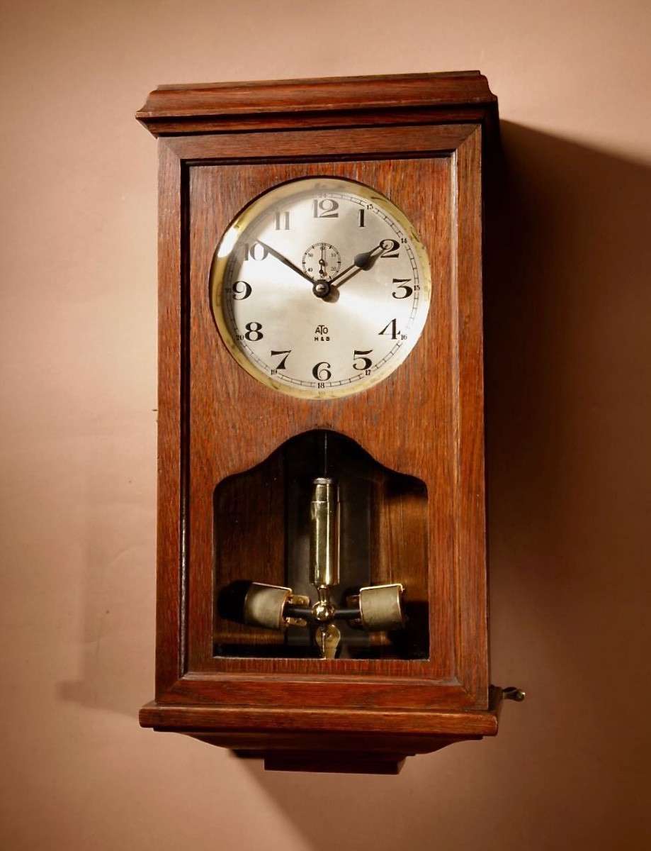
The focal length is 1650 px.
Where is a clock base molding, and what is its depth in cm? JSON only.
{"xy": [324, 732], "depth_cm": 110.8}
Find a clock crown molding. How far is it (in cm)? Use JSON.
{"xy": [319, 101], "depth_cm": 113.3}
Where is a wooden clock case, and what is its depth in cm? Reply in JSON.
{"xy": [382, 418], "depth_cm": 112.2}
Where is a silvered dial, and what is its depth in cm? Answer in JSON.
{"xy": [319, 288], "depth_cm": 114.8}
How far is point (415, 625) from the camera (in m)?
1.132
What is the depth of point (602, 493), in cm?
125.1
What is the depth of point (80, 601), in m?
1.313
